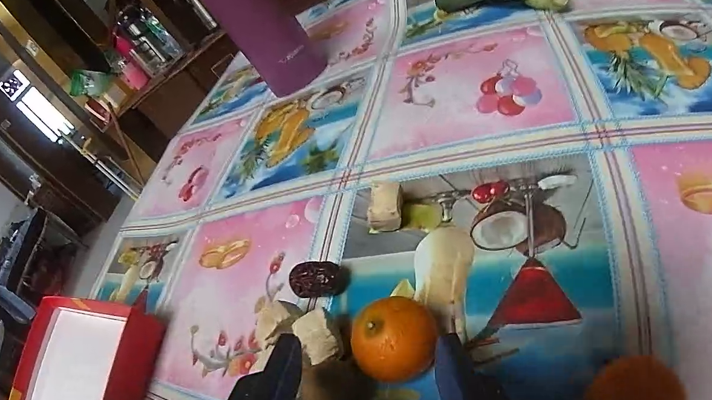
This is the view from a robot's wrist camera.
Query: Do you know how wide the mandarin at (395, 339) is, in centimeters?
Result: 3.3 cm
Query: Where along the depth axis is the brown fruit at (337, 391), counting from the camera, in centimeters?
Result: 13.3 cm
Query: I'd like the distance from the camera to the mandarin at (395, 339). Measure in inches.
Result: 4.8 in
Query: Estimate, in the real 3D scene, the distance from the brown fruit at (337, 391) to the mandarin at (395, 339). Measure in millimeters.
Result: 33 mm
